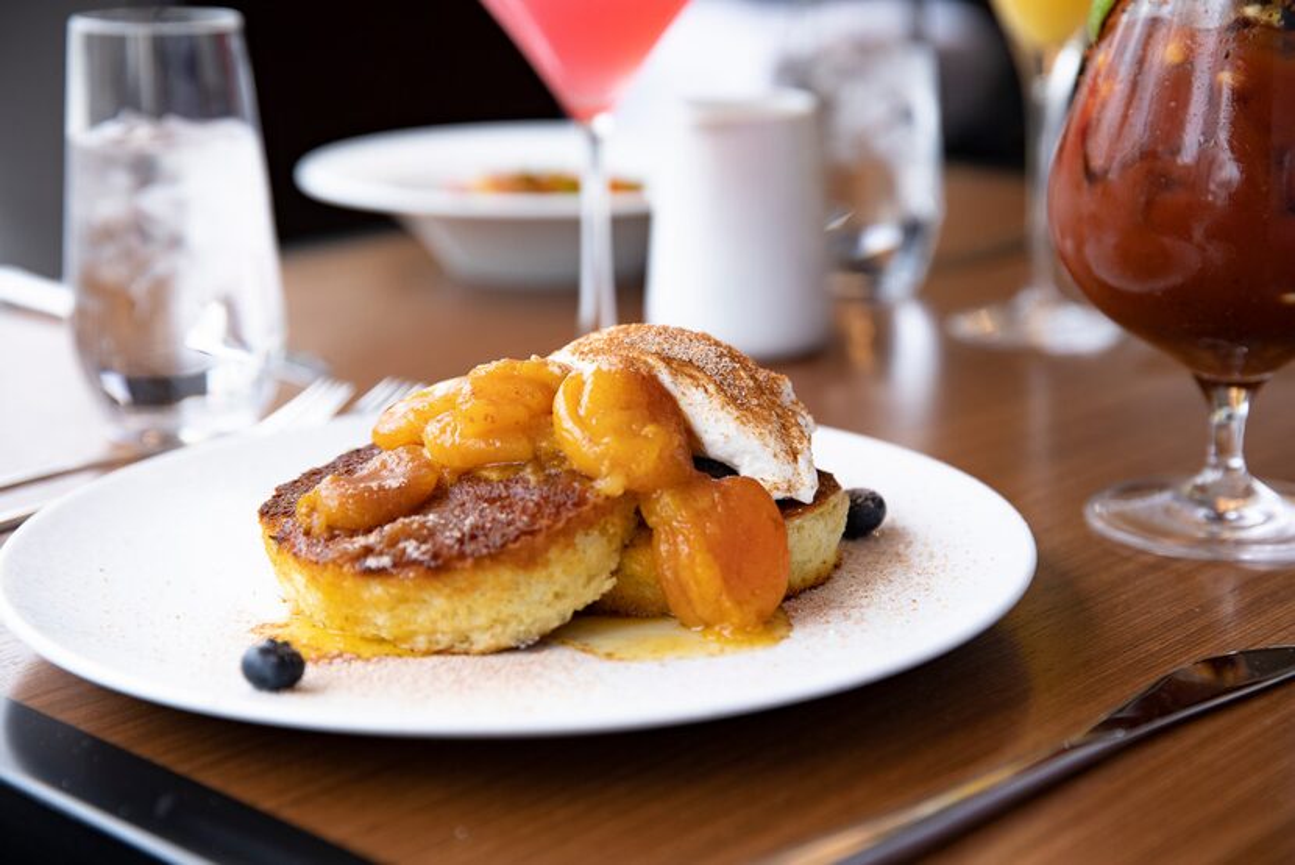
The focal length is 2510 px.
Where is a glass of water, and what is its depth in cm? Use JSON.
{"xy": [170, 224], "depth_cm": 86.3}
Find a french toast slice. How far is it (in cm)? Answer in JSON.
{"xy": [453, 561], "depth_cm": 64.3}
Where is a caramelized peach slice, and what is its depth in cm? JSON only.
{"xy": [720, 551], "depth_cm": 65.9}
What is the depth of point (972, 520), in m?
0.712
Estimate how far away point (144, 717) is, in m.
0.639
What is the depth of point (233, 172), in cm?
87.3
